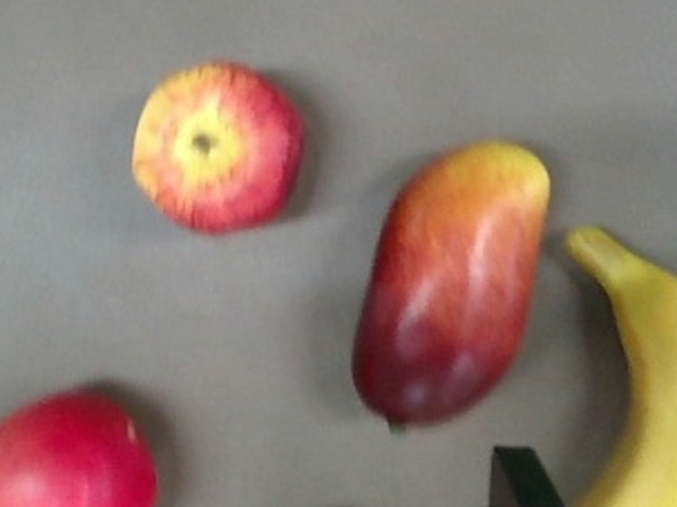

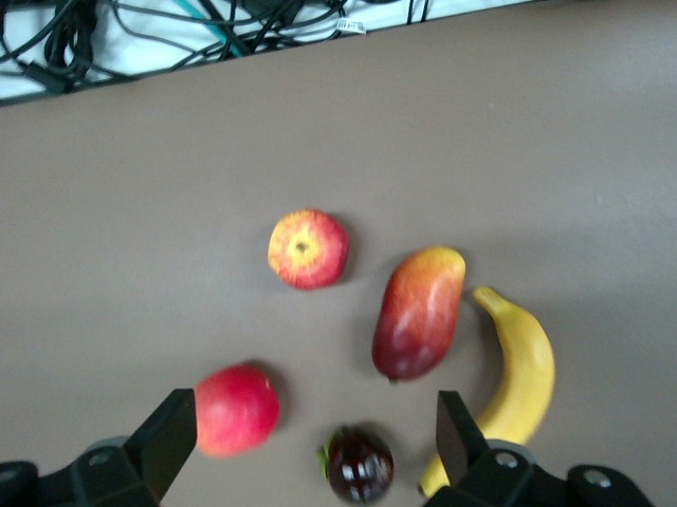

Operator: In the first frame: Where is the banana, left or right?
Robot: right
